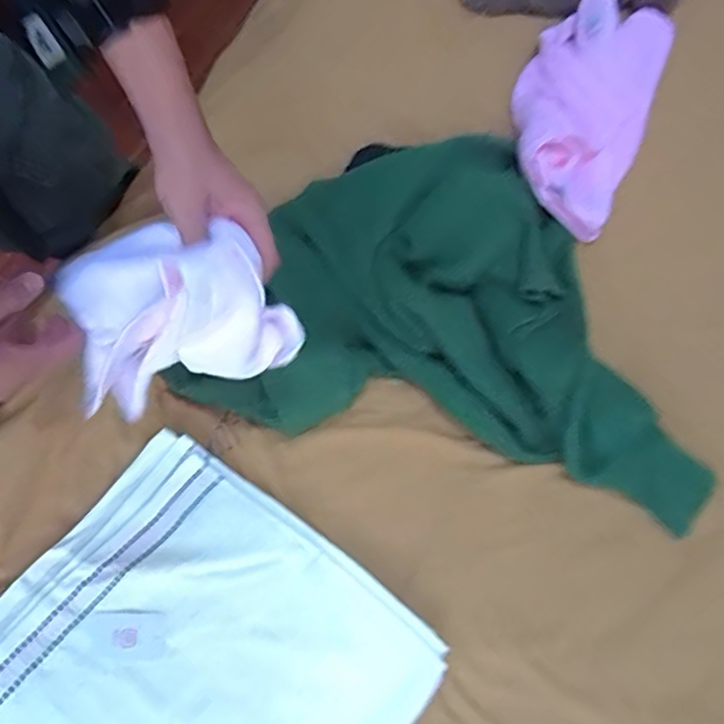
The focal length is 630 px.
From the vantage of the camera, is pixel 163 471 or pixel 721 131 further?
pixel 721 131

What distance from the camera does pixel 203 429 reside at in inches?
26.36

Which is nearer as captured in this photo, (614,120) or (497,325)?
(497,325)

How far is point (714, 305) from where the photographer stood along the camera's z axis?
860 millimetres

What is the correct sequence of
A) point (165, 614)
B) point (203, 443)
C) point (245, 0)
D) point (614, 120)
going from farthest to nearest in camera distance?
1. point (245, 0)
2. point (614, 120)
3. point (203, 443)
4. point (165, 614)

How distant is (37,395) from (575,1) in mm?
803

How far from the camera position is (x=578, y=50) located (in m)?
0.78

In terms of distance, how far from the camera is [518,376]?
67.7 centimetres

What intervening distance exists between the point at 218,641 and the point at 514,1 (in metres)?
0.86

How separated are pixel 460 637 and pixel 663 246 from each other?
613 millimetres

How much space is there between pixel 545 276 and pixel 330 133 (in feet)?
1.27

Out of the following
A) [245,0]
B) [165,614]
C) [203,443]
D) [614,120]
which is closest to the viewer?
[165,614]

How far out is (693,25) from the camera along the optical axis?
2.733ft

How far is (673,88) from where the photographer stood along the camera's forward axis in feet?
2.79

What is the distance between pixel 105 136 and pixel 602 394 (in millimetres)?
619

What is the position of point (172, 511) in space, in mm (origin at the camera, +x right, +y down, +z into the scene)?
(-188, 148, 624)

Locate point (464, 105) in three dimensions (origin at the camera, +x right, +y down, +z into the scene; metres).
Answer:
(0.139, -0.345, 0.839)

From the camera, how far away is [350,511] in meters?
0.66

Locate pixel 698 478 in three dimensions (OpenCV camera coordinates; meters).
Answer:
(0.331, 0.114, 0.622)

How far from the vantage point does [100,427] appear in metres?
0.66

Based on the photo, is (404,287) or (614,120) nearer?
(404,287)

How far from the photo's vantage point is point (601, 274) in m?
0.94

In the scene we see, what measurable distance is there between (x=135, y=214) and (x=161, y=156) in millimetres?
356
